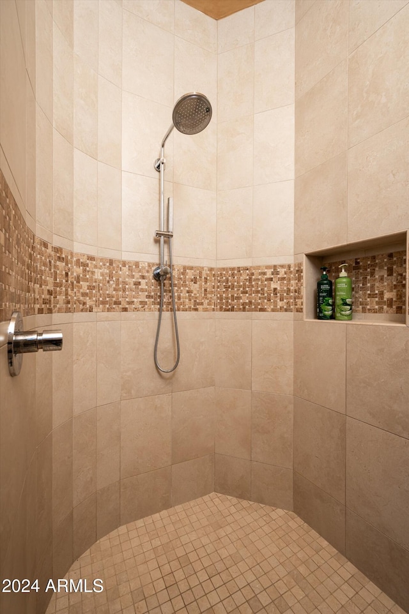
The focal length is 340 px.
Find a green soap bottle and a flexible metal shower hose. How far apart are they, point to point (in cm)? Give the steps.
Green soap bottle: at (343, 295), depth ~ 123.2 cm
Flexible metal shower hose: at (174, 317), depth ~ 140.1 cm
Difference across the image ~ 63.6 cm
Depth difference = 140.1 - 123.2 = 16.9 cm
Straight-line distance = sqrt(difference across the image**2 + depth difference**2) = sqrt(63.6**2 + 16.9**2) = 65.8 cm
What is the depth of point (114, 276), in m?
1.286
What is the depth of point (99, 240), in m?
1.240
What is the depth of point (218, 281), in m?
1.524
